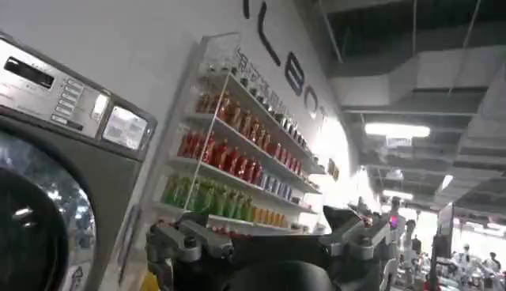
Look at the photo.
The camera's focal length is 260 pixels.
**Question:** How wide must the gripper open to fit around the white label at 125,127?
**Answer:** 10 cm

